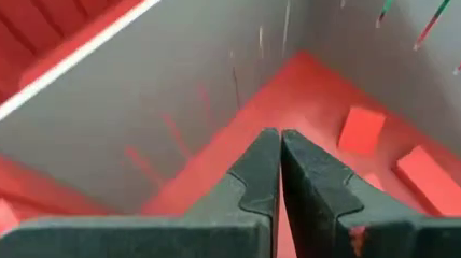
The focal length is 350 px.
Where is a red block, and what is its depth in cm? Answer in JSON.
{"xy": [365, 120], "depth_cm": 29.8}
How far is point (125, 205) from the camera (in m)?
0.254
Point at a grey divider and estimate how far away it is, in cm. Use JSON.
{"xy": [87, 112], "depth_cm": 16.3}
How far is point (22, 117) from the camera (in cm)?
13.6
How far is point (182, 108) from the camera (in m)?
0.234
